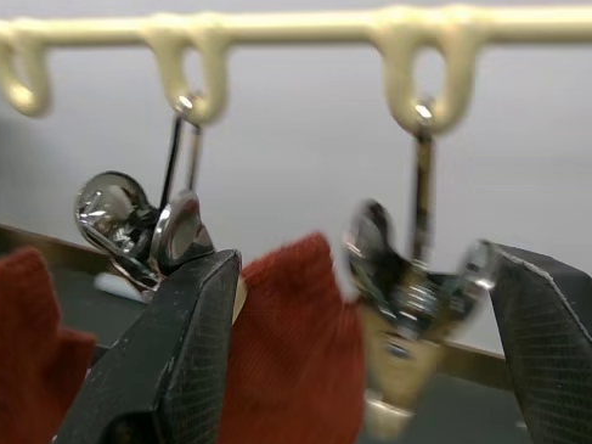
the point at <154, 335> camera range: 71 millimetres
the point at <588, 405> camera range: 63 millimetres
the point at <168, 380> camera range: 64 millimetres
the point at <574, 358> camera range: 67 millimetres
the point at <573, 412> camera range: 66 millimetres
